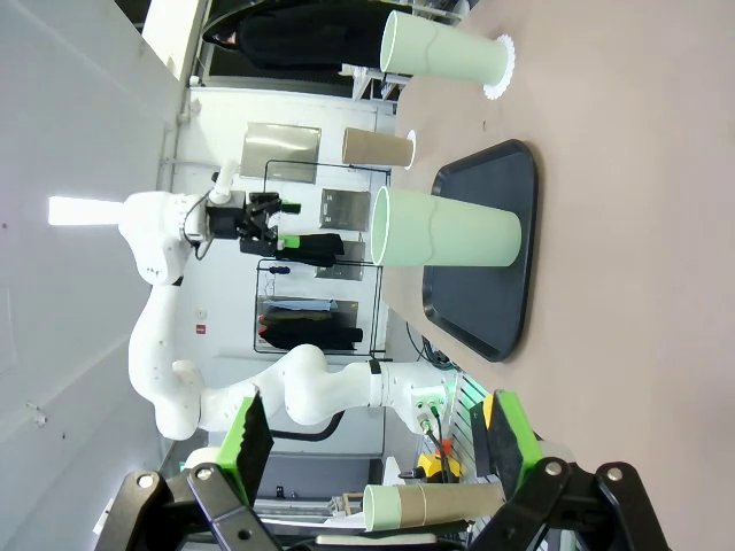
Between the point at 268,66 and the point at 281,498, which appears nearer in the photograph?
the point at 268,66

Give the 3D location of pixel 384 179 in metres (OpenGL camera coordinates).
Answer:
(0.108, 1.123, -4.341)

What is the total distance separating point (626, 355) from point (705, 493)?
4.99 inches

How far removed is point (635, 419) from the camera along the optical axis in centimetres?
25.8

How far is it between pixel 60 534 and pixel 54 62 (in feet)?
9.415

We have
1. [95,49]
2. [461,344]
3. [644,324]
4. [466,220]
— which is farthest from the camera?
[95,49]

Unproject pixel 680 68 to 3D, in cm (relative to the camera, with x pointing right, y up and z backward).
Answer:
(22.0, 15.5, -21.1)

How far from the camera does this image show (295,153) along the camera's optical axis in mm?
4220

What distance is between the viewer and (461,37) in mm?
464

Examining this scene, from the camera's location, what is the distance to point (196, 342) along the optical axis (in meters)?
4.141

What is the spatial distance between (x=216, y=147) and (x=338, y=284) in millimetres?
1979

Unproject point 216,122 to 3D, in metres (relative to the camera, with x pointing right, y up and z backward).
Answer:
(-1.713, 1.773, -4.085)

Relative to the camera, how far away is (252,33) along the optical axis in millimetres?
2043

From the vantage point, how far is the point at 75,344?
2.308 meters

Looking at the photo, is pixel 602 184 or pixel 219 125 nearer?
pixel 602 184

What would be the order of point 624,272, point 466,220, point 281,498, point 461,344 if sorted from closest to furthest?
point 624,272 < point 466,220 < point 461,344 < point 281,498

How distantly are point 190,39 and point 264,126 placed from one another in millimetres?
1289

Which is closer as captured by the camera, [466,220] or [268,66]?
[466,220]

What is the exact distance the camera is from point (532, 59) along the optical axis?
1.377ft

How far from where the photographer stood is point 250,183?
4166 mm

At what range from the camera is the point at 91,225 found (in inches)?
97.18

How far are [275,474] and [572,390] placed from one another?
195.51 inches

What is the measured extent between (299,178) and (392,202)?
403.5cm
